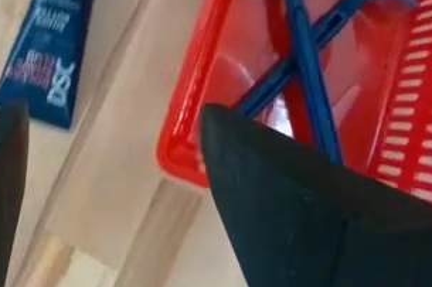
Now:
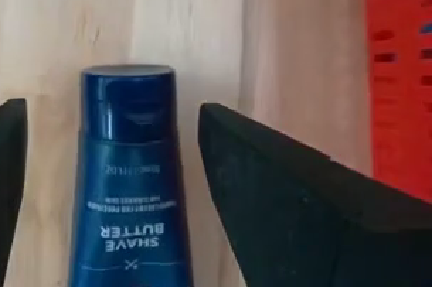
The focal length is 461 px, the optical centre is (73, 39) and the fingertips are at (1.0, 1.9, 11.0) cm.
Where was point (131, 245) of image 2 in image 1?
[49, 22]
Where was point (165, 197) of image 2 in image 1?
[75, 1]
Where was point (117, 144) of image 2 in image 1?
out of view
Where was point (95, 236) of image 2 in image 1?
[34, 14]
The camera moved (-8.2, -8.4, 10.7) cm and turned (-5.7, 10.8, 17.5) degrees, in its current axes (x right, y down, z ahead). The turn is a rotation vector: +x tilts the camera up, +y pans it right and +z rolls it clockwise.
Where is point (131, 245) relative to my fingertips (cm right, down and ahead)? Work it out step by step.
Match in image 1: (49, 22)
Lens distortion: small
Without the rotation = (49, 22) rotated by (5.7, -10.8, -17.5) degrees = (-51, -3)
Disparity in y = -3 - 245 = -248 px
Pixels from centre = -3 - 39 = -42 px
Depth = (focal length · move down - pixels from centre · move ahead) / disparity = (461 · (-8.4) - (-42) · 10.7) / (-248) = (-3872.4 - (-449.4)) / (-248) = -3423 / (-248) = 13.8 cm
Right of the camera = (x - centre x) · depth / focal length = (131 - 73) · 13.8 / 461 = 1.7 cm
Down from the camera = (y - centre y) · depth / focal length = (245 - 39) · 13.8 / 461 = 6.2 cm
Offset = (right, down, depth) - fingertips = (1.7, 6.2, 13.8) - (1.0, 1.9, 11.0) = (0.7, 4.3, 2.8) cm
Between the fingers? no
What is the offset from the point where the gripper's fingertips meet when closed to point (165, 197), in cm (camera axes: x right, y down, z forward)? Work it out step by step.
Match in image 1: (75, 1)
Lens distortion: small
Without the rotation = (75, 1) rotated by (5.7, -10.8, -17.5) degrees = (-31, -32)
Disparity in y = -32 - 197 = -229 px
Pixels from centre = -32 - 39 = -71 px
Depth = (focal length · move down - pixels from centre · move ahead) / disparity = (461 · (-8.4) - (-71) · 10.7) / (-229) = (-3872.4 - (-759.7)) / (-229) = -3112.7 / (-229) = 13.6 cm
Right of the camera = (x - centre x) · depth / focal length = (165 - 73) · 13.6 / 461 = 2.7 cm
Down from the camera = (y - centre y) · depth / focal length = (197 - 39) · 13.6 / 461 = 4.7 cm
Offset = (right, down, depth) - fingertips = (2.7, 4.7, 13.6) - (1.0, 1.9, 11.0) = (1.7, 2.8, 2.6) cm
Between the fingers? no
